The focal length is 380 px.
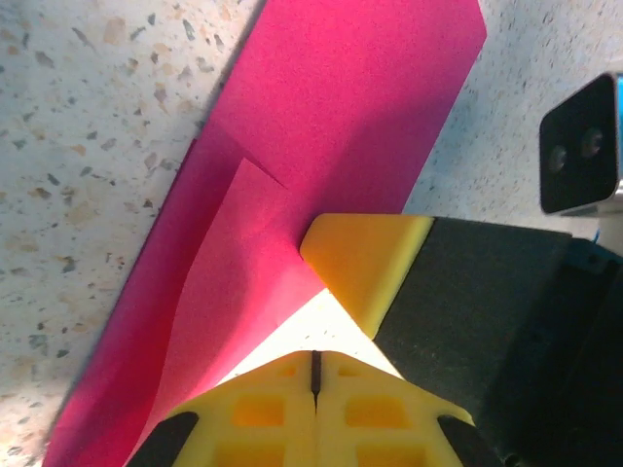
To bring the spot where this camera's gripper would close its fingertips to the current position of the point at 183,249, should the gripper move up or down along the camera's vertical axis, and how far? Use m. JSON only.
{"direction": "up", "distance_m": 0.030}

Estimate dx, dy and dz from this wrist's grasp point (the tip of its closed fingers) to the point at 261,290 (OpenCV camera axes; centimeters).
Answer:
(-1.7, -1.7, 2.4)

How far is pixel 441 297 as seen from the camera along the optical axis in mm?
95

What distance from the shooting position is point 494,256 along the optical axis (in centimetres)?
9.5

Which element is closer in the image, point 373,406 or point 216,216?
point 373,406

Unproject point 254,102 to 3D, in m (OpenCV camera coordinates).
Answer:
(-0.014, -0.033, 0.095)

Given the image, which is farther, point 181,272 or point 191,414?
point 181,272

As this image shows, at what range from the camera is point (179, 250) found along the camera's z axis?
94 mm

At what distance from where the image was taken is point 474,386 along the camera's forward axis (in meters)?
0.091

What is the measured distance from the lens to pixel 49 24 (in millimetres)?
64

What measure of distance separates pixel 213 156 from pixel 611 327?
109mm

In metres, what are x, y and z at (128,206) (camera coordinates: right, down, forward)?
(-0.040, -0.006, 0.083)

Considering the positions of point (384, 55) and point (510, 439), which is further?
point (384, 55)

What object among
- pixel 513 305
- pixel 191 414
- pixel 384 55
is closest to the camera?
pixel 191 414

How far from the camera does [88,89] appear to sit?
0.071 metres

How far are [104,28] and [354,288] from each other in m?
0.079

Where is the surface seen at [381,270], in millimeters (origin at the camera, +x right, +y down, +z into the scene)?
(18, 10, 98)

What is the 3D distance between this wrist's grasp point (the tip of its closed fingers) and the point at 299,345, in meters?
0.049

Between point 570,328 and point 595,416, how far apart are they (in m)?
0.021

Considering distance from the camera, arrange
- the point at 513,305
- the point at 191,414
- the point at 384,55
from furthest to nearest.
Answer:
the point at 384,55 > the point at 513,305 > the point at 191,414

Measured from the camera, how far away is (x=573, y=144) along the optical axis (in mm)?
132

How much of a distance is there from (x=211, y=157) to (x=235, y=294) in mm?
41

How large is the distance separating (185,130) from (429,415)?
7.6 cm

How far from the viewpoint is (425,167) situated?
6.28 inches

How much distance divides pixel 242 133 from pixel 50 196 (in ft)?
0.145

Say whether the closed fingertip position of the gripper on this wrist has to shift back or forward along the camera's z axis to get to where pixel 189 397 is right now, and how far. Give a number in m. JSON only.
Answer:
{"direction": "forward", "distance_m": 0.018}

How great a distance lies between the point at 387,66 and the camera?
0.400 ft
